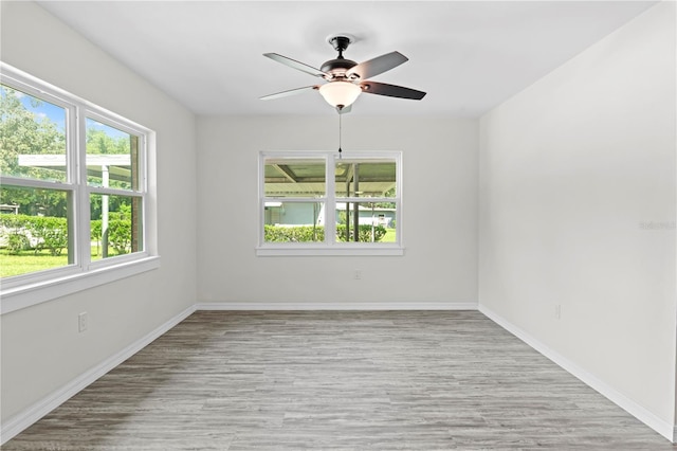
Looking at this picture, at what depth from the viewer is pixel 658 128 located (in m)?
2.17

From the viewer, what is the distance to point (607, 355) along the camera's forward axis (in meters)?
2.58

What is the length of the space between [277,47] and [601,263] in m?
2.73

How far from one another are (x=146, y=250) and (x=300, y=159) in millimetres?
2125

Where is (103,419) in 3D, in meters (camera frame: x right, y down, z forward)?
(-1.39, 1.15, 2.25)

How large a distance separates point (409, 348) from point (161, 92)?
3417 millimetres

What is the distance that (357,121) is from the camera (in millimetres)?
4746

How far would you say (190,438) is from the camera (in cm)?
207

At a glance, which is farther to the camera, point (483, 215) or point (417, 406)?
point (483, 215)

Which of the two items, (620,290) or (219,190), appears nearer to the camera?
(620,290)

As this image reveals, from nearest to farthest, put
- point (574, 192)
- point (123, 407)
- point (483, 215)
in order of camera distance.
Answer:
1. point (123, 407)
2. point (574, 192)
3. point (483, 215)

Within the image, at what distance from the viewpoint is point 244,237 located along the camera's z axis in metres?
4.79

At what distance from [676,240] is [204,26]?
304cm

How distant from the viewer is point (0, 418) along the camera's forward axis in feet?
6.57

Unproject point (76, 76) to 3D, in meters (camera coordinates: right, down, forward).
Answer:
(-1.76, -1.00, 2.56)

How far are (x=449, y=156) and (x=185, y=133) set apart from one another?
10.4ft

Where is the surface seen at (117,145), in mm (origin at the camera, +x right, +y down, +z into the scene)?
(-1889, -684, 3271)

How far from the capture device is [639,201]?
7.55ft

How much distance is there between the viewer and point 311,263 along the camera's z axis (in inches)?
190

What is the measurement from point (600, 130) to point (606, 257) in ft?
2.86

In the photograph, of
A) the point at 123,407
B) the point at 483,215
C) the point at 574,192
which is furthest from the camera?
the point at 483,215

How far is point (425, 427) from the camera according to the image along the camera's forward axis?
7.18ft

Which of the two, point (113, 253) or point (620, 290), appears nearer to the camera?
point (620, 290)
